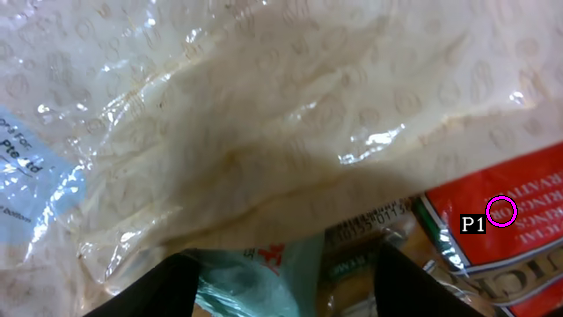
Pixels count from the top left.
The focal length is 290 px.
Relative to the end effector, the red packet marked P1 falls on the right.
